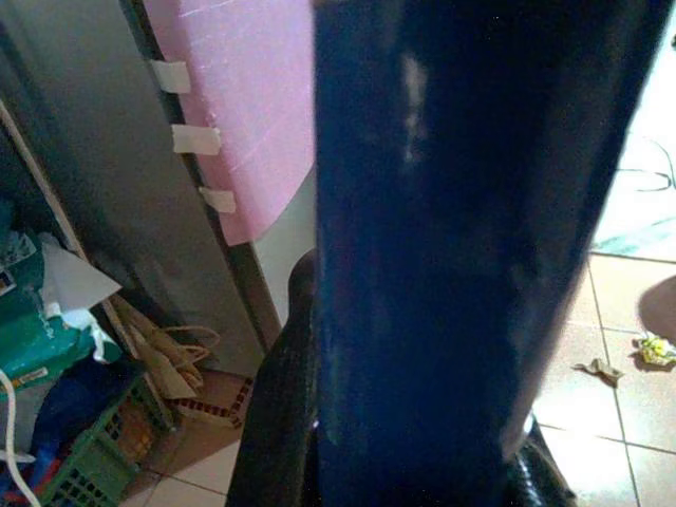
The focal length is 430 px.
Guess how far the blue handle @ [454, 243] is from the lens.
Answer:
Approx. 4.9 centimetres
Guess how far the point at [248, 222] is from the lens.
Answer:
Approx. 62.5 centimetres
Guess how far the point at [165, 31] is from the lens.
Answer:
Approx. 46.6 centimetres
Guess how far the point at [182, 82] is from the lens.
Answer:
Approx. 50.3 centimetres
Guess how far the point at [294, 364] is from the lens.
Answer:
Approx. 6.8 centimetres
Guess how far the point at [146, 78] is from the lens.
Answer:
Approx. 51.0 centimetres
